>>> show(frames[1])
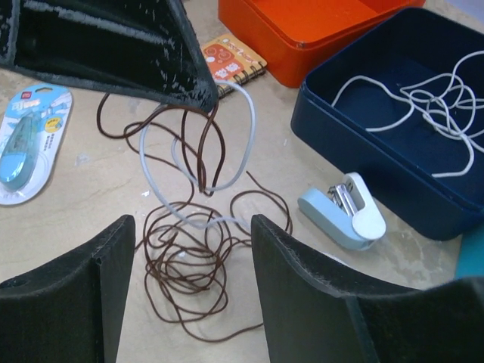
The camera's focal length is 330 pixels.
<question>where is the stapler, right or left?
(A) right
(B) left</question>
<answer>A</answer>
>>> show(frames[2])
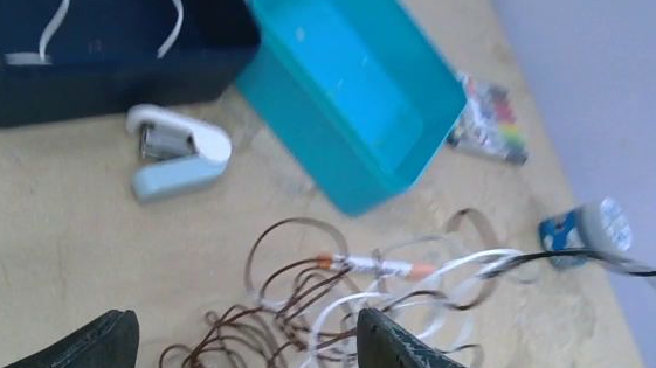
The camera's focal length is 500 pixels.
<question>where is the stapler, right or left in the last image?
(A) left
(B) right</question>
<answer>A</answer>
